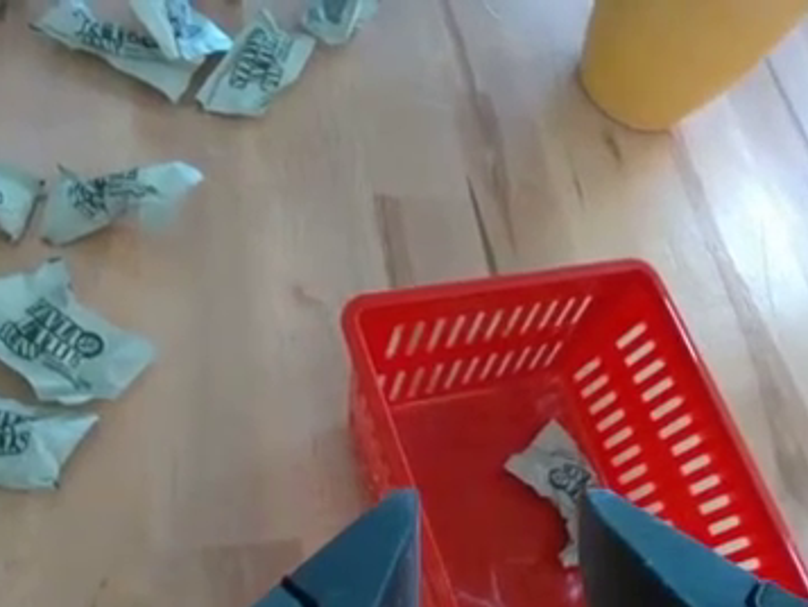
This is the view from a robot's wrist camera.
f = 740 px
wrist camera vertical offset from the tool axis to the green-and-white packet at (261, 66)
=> up by 79 millimeters
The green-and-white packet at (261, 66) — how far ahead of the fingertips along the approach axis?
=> 223 millimeters
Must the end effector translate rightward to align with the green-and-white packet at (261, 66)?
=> nope
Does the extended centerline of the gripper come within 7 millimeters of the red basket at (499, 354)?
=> nope
